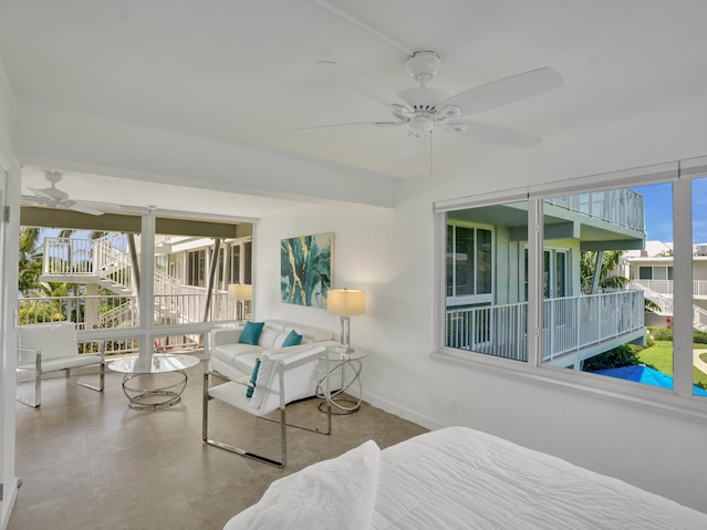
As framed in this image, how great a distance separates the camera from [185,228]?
6.49 meters

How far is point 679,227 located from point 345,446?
285cm

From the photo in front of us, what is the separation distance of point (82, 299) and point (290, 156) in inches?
176

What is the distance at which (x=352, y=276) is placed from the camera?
4711mm

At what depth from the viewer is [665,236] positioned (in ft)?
8.31

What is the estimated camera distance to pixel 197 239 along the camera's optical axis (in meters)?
7.44

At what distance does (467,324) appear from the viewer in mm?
3768

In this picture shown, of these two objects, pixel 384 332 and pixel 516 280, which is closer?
pixel 516 280

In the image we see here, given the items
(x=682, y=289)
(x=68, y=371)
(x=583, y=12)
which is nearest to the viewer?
(x=583, y=12)

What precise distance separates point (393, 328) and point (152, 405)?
2.64m

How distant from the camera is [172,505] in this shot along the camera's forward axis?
2482 millimetres

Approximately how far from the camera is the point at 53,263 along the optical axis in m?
5.76

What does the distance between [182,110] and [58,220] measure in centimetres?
428

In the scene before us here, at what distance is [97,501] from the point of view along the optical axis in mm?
2520

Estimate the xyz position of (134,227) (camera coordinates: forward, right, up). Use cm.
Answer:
(601, -330, 57)

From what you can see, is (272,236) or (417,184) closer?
(417,184)

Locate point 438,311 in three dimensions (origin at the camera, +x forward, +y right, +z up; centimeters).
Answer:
(380, 81, -44)

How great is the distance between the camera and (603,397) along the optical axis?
103 inches

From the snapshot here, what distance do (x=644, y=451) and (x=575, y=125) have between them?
6.89 ft

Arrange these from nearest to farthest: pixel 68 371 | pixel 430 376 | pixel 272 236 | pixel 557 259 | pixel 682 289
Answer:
pixel 682 289
pixel 557 259
pixel 430 376
pixel 68 371
pixel 272 236

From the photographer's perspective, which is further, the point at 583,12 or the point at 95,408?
the point at 95,408

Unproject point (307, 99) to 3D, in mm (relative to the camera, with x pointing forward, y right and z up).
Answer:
(2237, -260, 931)

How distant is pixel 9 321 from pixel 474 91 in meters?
2.72
